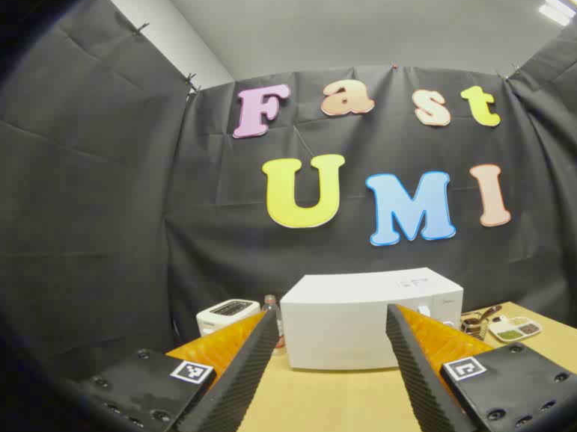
[request] What's the depth of the white microwave oven at pixel [367, 321] in this frame? (Unit: cm) Answer in JSON.
[reply] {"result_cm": 48.7}
[request] Which one is farther, camera-wise: the surface at [196, 168] or the small bottle at pixel [272, 302]? Answer in JSON.
[reply] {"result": "surface at [196, 168]"}
[request] What's the distance to the white toaster at pixel [227, 314] from the camera position? (Unit: cm) Answer in JSON.
[reply] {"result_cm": 67.7}
